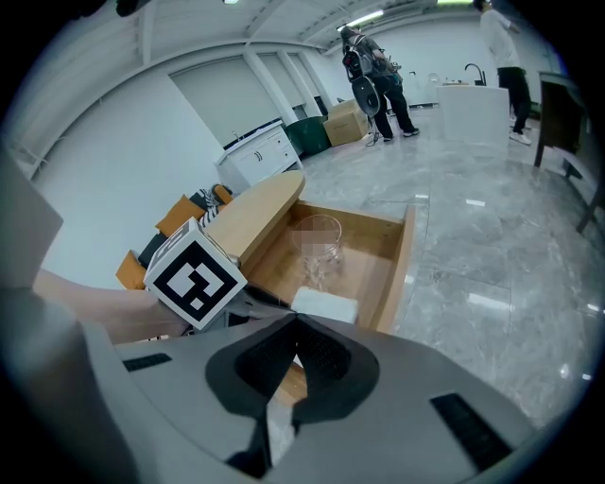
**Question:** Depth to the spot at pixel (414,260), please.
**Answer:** 49.5 centimeters

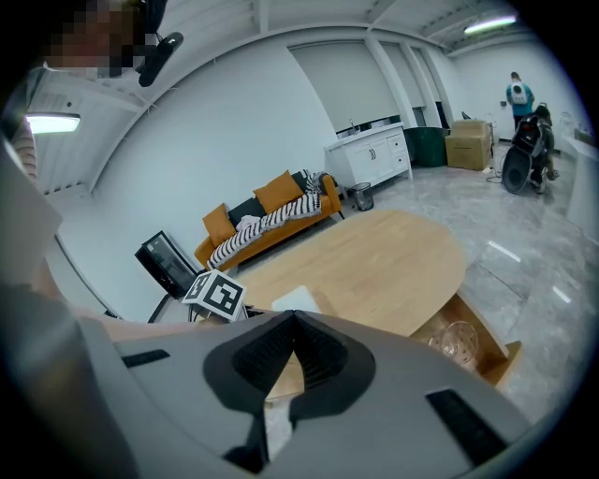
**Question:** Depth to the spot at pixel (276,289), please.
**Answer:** 46.0 centimeters

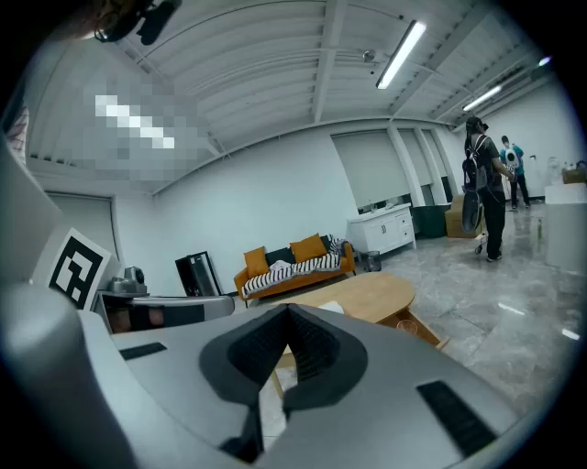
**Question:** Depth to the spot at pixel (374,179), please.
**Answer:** 251.6 centimeters

